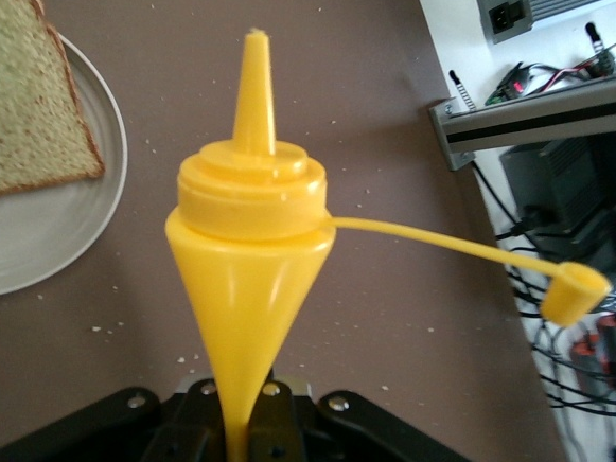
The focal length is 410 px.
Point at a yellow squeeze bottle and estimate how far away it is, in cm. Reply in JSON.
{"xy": [249, 234], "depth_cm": 9.3}
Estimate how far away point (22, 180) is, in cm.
28.0
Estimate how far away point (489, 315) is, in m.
0.528
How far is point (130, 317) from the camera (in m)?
0.334
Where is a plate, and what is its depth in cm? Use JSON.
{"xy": [2, 245], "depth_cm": 28.9}
